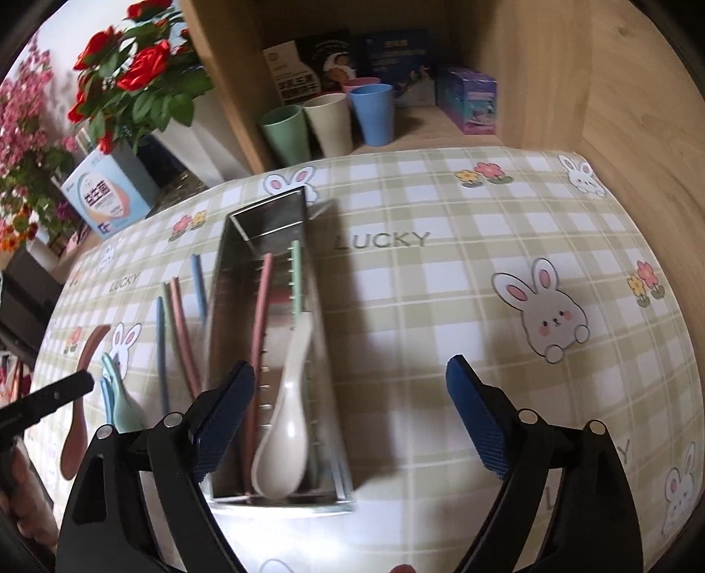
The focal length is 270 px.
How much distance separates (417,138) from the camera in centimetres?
41.7

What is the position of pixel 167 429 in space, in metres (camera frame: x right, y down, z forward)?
(-0.055, 0.042, 0.062)

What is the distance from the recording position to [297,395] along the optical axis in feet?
0.55

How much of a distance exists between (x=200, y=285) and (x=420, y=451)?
270 mm

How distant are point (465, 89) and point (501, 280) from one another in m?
0.36

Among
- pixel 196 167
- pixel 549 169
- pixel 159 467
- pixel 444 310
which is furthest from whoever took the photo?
pixel 196 167

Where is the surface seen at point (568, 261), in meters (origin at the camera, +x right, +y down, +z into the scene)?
(0.217, -0.031, 0.202)

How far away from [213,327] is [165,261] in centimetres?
22.1

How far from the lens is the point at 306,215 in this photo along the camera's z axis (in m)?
0.24

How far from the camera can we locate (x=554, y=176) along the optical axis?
27.4 centimetres

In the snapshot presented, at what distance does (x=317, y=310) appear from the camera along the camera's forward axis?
18.0cm

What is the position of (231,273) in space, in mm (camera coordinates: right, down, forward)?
(-114, -19, 250)

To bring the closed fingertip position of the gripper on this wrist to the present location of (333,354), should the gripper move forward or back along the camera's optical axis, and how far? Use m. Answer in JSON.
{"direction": "forward", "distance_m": 0.073}

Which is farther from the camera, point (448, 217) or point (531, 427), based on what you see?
point (448, 217)

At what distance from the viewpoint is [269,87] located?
0.39m

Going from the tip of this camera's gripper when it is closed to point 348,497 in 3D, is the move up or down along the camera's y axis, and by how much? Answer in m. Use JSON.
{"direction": "down", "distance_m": 0.068}

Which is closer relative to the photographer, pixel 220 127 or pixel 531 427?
pixel 531 427

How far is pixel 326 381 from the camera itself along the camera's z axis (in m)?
0.15

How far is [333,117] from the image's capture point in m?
0.36

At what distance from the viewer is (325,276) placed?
248mm

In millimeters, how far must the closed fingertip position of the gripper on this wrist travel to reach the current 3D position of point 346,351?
73

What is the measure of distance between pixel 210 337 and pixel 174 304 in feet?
0.43

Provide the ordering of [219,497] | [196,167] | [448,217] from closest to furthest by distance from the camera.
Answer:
[219,497] < [448,217] < [196,167]

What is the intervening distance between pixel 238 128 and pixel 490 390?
0.40 meters

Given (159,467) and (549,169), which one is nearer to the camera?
(159,467)

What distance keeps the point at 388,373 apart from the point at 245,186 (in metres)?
0.33

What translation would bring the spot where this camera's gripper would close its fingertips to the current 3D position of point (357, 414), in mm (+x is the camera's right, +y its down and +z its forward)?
(5, 46, 44)
